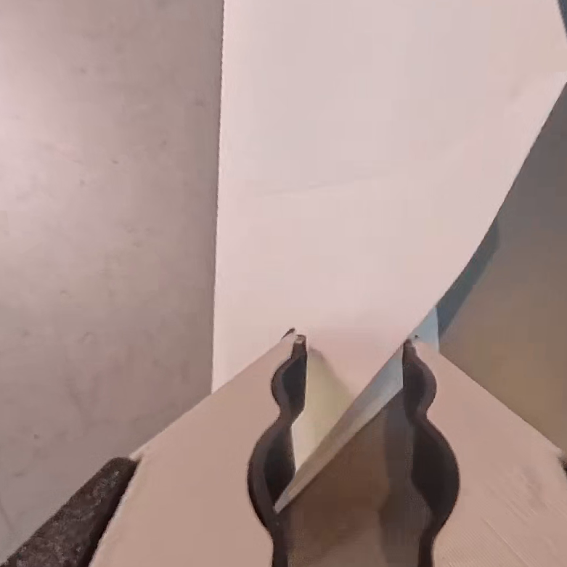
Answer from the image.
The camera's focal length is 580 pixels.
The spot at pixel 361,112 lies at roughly twenty centimetres from the camera.
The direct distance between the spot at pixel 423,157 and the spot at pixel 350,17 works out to six centimetres.
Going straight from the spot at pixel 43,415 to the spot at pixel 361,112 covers fourteen centimetres.
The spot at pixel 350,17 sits twenty-two centimetres from the camera.
